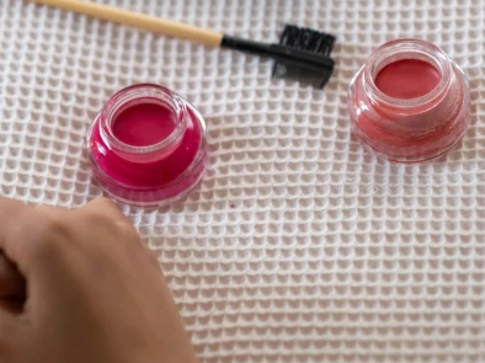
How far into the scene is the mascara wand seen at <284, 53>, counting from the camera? 22.2 inches
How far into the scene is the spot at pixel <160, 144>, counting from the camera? 21.2 inches
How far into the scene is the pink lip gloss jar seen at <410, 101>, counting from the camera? 21.0 inches
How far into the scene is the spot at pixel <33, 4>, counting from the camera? 23.1 inches
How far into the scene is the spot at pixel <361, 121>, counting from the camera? 21.5 inches
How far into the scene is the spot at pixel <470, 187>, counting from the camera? 20.9 inches
